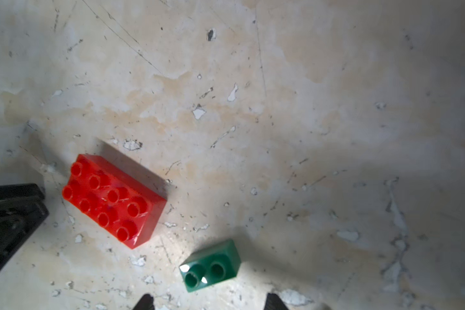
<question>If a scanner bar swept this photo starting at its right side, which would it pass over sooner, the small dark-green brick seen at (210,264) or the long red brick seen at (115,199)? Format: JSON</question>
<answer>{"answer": "the small dark-green brick"}</answer>
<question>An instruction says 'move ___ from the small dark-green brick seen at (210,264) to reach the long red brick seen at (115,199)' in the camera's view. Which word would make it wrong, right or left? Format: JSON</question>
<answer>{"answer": "right"}</answer>
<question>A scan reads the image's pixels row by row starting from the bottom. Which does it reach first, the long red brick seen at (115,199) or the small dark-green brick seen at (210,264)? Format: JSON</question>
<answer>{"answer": "the small dark-green brick"}</answer>
